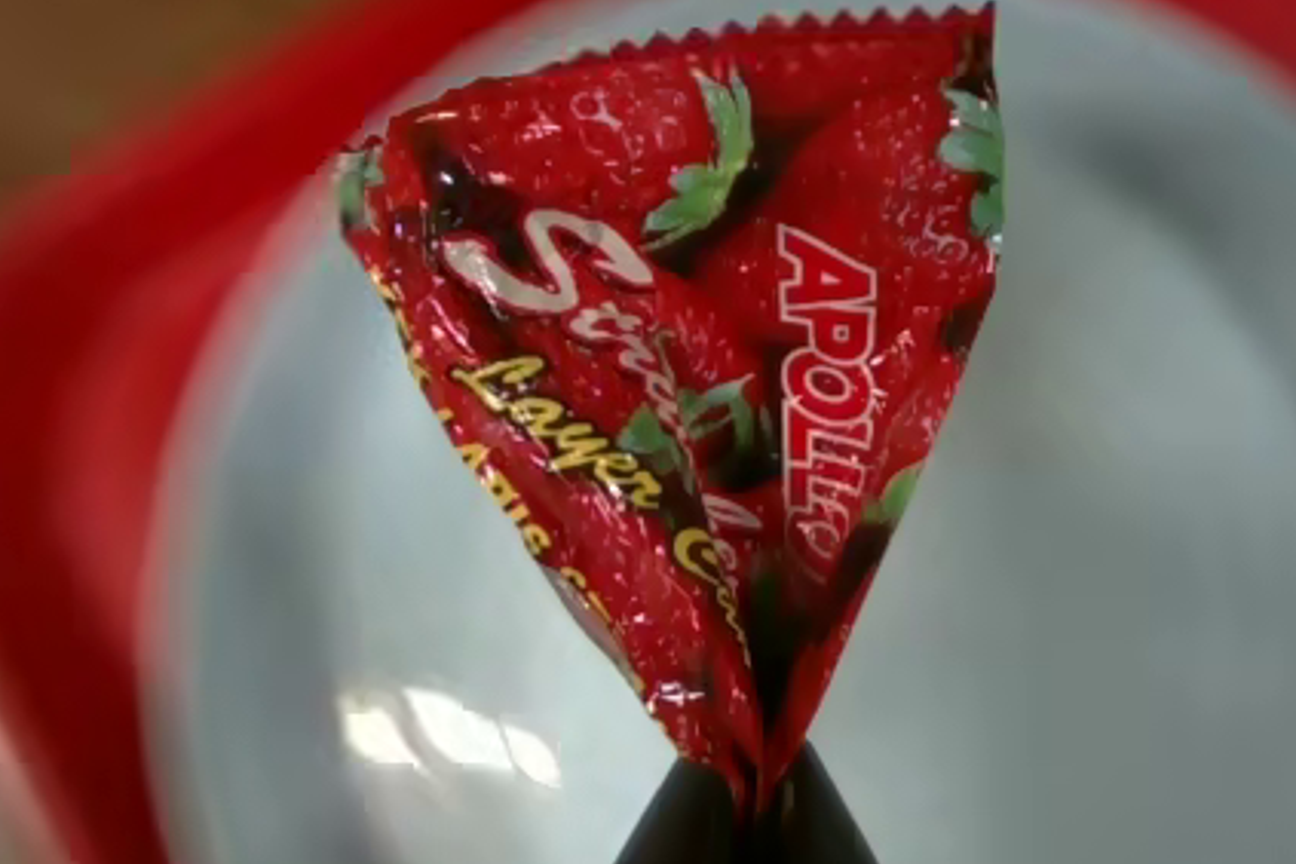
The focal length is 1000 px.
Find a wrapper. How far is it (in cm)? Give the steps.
Position in the image: (697, 372)
Opposite edges: (660, 37), (716, 777)
Size in the image = sqrt((716 - 660)^2 + (777 - 37)^2) = 742 px
Real size ≈ 6.3 cm
Distance from the camera = focal length * real size / size in the image = 1000 * 6.3 / 742 = 8.5 cm
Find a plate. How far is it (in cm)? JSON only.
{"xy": [1248, 678], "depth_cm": 15.0}
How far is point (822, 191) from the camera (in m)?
0.086
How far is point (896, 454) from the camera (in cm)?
8.8
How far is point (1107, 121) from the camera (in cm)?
14.2
